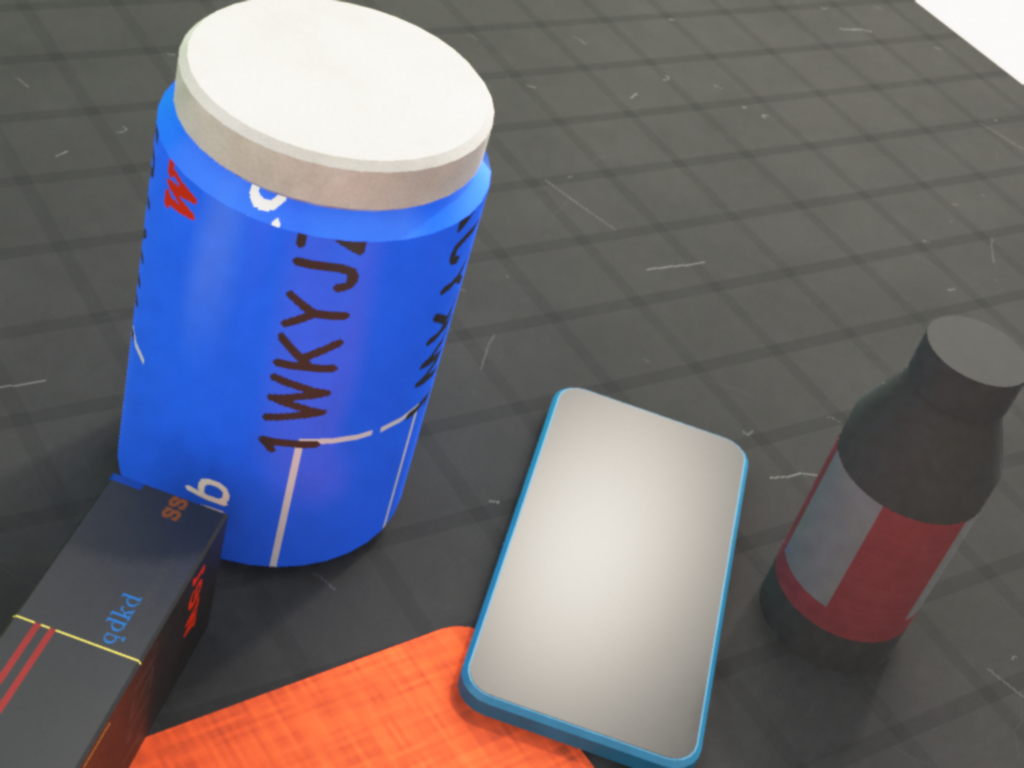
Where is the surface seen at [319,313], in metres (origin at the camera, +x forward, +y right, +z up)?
(0.389, -0.048, 0.018)

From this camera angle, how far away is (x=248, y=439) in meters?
0.416

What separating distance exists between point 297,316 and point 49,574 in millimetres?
87

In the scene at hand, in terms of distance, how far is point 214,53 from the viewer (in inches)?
15.20

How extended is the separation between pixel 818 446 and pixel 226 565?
0.742 ft

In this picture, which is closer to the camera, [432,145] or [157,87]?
[432,145]

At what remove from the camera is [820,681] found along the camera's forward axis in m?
0.476

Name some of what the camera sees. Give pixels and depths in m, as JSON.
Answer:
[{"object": "phone", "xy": [611, 585], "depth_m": 0.473}]

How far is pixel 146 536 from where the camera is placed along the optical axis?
39.2cm

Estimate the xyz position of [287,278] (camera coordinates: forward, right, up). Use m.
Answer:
(0.381, -0.055, 0.026)

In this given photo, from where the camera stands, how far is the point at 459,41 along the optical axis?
28.67 inches

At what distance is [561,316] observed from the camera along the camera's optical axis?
58.5 centimetres

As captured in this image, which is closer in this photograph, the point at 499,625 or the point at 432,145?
the point at 432,145

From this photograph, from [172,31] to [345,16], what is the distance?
279mm

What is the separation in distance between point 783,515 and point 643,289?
4.83 inches

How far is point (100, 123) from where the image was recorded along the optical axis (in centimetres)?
60.6

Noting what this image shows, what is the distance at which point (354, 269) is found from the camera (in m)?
0.382

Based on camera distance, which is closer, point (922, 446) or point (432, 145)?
point (432, 145)
